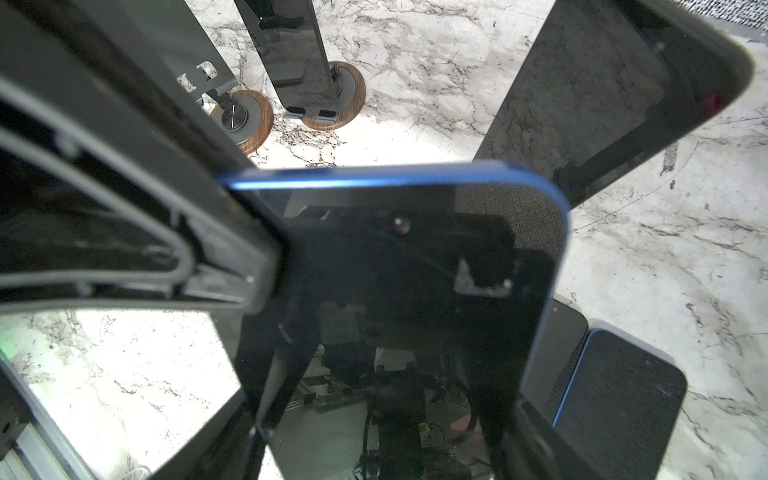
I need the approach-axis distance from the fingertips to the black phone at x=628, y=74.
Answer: 5.7 centimeters
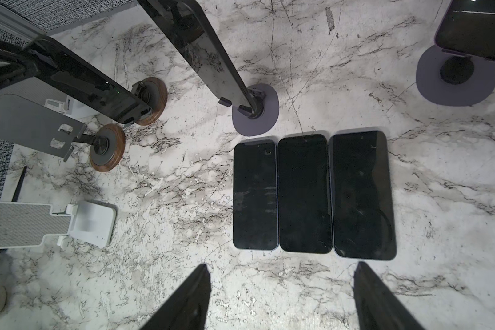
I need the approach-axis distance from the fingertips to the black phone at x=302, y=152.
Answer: 19.9 centimeters
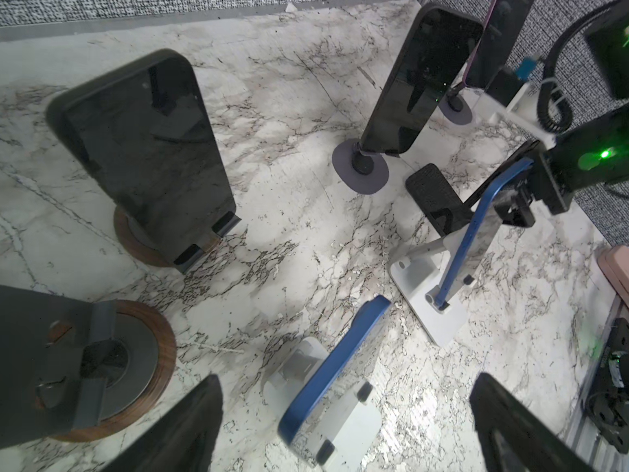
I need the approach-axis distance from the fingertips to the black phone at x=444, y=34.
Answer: 22.1 centimeters
